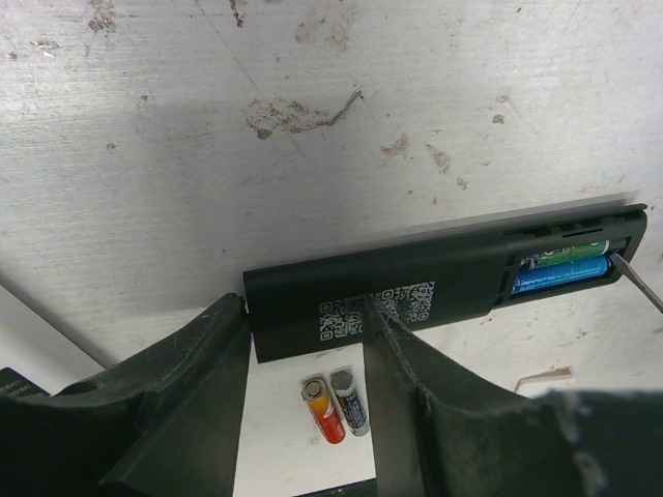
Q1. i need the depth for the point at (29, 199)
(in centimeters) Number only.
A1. 11.4

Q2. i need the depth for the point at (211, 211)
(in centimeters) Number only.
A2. 13.1

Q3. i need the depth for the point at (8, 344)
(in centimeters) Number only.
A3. 12.0

